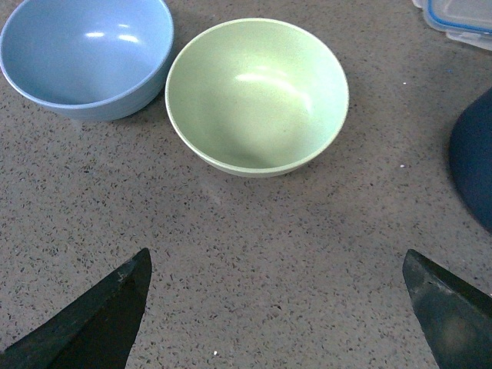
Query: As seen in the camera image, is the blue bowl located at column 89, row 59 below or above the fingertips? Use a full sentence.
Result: In the camera image, the blue bowl located at column 89, row 59 is above the fingertips.
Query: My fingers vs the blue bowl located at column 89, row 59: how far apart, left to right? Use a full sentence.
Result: The left/right gap between the gripper fingers and the blue bowl located at column 89, row 59 measures 158 mm left.
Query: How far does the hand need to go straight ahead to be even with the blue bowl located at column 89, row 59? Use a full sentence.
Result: Counting only the direction the gripper points, the blue bowl located at column 89, row 59 is ahead of the jaw tips by 234 mm.
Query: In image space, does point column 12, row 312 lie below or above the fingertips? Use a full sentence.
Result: Point column 12, row 312 appears below the fingertips in the picture.
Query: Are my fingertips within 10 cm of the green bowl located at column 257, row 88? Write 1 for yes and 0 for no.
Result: 0
